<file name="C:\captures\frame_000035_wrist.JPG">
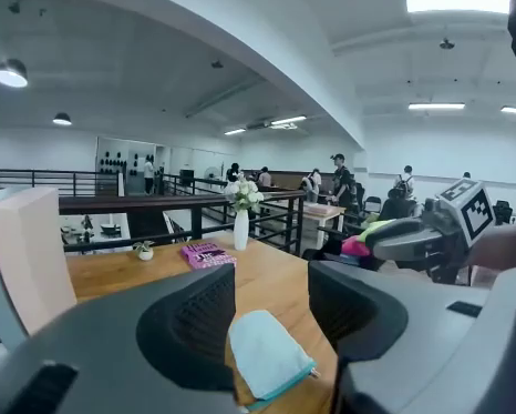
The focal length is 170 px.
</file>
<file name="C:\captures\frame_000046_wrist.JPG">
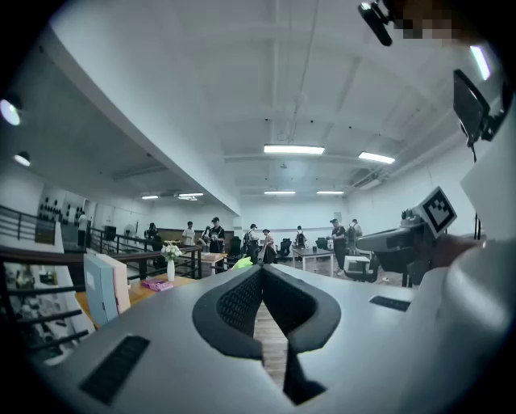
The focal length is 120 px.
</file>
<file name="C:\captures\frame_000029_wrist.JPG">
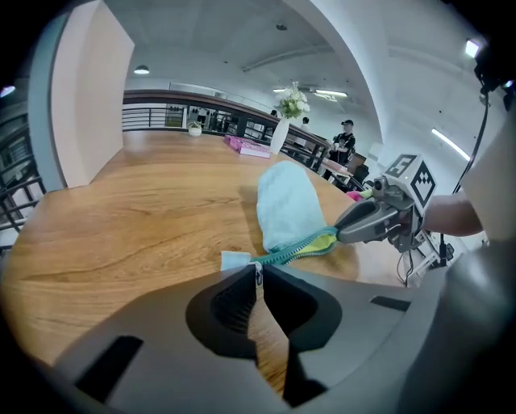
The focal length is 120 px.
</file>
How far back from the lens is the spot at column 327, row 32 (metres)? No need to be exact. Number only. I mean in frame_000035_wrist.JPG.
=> 1.6
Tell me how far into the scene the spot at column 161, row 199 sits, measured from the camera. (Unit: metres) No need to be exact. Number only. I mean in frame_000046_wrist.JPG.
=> 5.2
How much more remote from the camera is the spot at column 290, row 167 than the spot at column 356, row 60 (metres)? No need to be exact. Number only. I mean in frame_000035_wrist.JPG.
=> 3.4
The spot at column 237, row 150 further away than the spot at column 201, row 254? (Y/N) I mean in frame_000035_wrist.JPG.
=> Y.
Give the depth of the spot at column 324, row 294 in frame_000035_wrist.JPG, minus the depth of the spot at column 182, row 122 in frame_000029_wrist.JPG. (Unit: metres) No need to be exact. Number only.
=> -3.5
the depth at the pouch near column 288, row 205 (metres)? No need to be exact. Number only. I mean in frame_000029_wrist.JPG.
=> 0.2
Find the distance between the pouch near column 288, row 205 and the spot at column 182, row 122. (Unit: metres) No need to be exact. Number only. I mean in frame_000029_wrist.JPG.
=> 5.4
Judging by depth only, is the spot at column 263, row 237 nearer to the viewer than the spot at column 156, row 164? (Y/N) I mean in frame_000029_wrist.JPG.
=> Y.
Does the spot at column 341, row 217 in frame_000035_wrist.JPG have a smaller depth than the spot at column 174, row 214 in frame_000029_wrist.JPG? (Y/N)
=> N.
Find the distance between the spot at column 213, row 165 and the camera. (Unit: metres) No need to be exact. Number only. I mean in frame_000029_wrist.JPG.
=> 0.3
